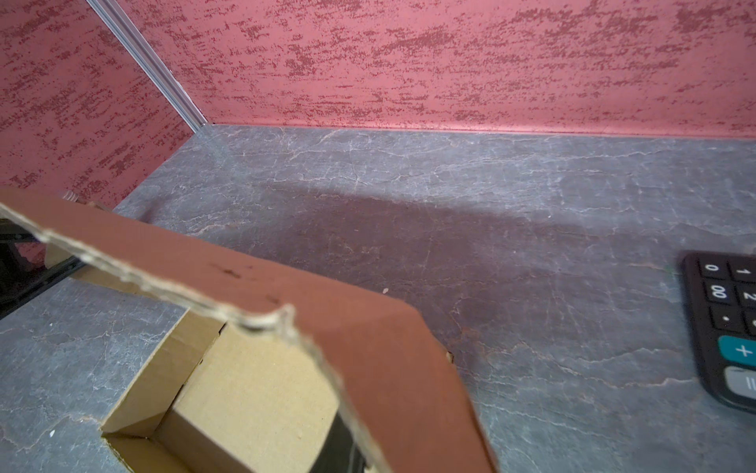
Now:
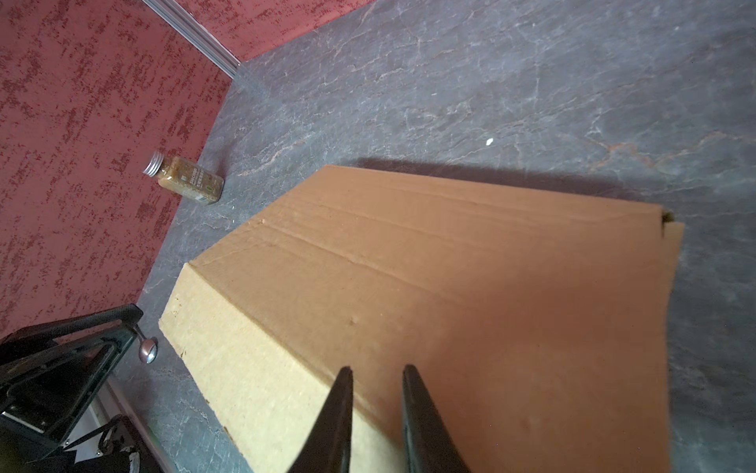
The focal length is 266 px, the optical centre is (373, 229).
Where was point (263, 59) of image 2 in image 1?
[228, 130]
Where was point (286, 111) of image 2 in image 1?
[231, 189]
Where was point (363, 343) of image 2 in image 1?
out of view
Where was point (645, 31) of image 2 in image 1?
[497, 245]
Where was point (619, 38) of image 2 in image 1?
[483, 243]
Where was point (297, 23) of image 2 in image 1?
[268, 115]
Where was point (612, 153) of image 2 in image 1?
[462, 335]
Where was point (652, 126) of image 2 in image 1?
[489, 322]
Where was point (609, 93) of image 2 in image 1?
[469, 283]
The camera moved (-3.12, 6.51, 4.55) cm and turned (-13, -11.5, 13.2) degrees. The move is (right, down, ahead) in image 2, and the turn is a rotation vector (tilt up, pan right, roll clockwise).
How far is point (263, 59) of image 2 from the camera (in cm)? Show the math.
Match in image 1: (228, 130)
Lens distortion: small, but non-square pixels can throw off triangulation
Estimated depth ≈ 62.3 cm
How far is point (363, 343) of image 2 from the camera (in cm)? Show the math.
Match in image 1: out of view, so can't triangulate
Estimated depth ≈ 11.9 cm
